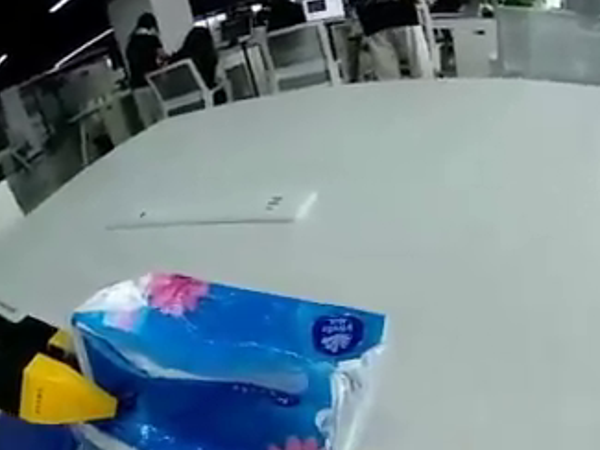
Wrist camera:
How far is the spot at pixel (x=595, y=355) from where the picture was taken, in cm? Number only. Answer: 16.3
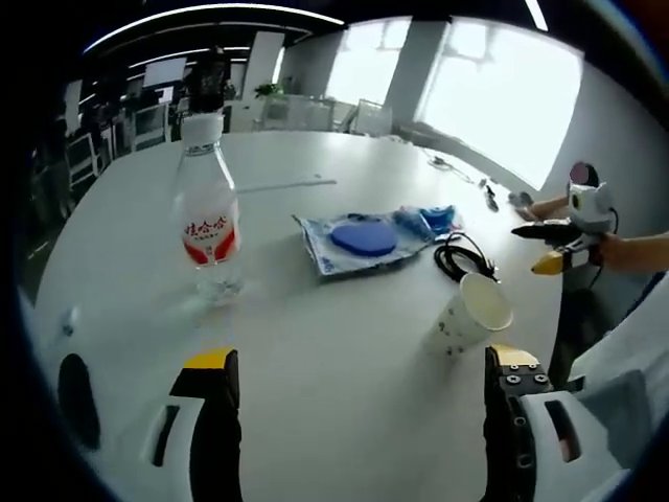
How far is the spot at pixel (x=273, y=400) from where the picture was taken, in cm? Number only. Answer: 14.6
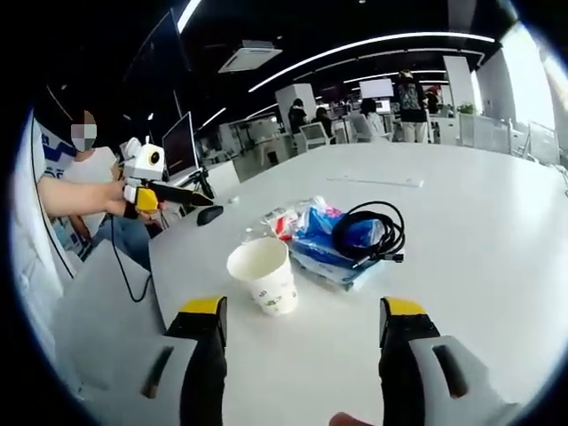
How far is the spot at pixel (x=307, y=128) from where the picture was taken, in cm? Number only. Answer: 292.6
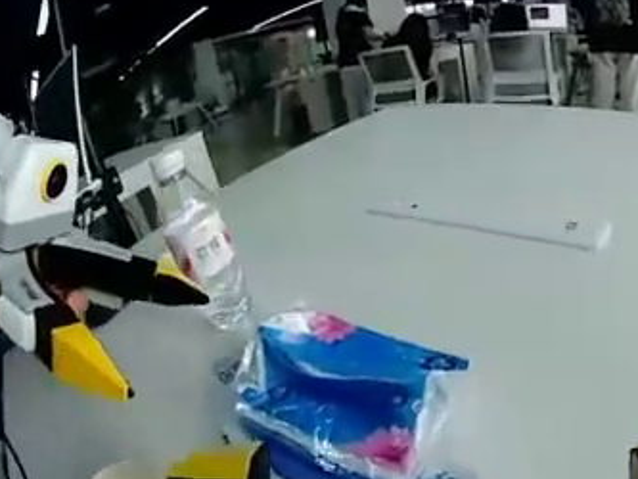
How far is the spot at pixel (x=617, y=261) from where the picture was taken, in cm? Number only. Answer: 28.5
